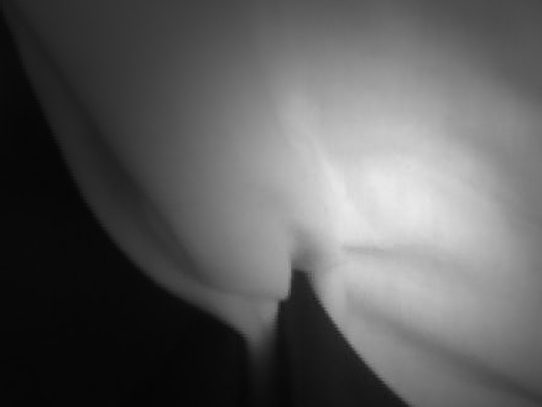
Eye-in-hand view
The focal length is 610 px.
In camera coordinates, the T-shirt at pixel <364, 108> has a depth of 11.6 cm.
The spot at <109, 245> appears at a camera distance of 11.7 cm.
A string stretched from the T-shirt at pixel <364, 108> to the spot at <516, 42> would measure 3.0 cm.
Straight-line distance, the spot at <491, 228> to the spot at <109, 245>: 7.7 cm.
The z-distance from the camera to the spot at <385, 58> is 11.3 cm.
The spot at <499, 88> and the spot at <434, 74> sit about 1.3 cm from each other.
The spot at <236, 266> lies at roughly 10.9 cm from the camera.
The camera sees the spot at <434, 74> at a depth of 11.5 cm.
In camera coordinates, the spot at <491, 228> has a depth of 12.9 cm.
